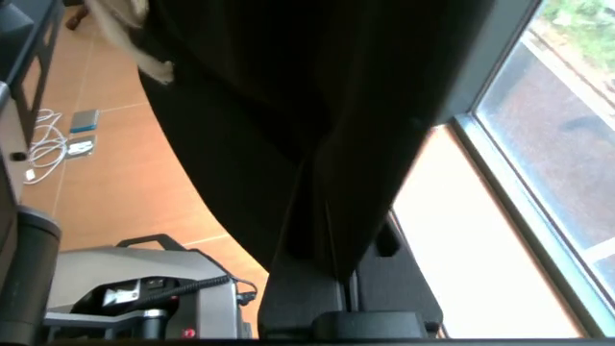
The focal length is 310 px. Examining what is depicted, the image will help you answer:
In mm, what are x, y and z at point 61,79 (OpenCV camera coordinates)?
(-1371, -534, 1716)

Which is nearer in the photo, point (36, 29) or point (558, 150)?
point (36, 29)

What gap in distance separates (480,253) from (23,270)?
1245mm

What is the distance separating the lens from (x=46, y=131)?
1.50 m

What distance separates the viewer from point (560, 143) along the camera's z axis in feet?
3.32

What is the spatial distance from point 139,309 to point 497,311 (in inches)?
43.58

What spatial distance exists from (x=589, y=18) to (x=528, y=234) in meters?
0.72

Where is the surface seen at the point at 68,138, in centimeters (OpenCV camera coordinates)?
(-113.9, -17.1, 147.5)

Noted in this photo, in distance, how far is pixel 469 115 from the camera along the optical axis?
4.650 ft

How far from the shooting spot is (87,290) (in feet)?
2.77

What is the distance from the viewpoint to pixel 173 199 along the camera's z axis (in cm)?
128.9

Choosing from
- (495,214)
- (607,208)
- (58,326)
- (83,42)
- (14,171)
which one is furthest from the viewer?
(83,42)

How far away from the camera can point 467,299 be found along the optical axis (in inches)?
40.65

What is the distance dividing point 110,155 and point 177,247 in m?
0.76

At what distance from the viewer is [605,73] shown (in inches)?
32.21

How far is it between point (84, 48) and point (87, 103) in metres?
0.53

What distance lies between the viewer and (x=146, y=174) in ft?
4.45

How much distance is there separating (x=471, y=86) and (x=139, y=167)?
4.933ft

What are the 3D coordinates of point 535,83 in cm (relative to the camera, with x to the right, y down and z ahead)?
(77.9, -30.8, 103.0)

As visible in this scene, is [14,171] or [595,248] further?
[595,248]

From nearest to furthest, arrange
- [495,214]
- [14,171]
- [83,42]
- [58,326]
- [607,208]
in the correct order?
[14,171], [58,326], [607,208], [495,214], [83,42]

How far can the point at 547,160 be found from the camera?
1085 millimetres
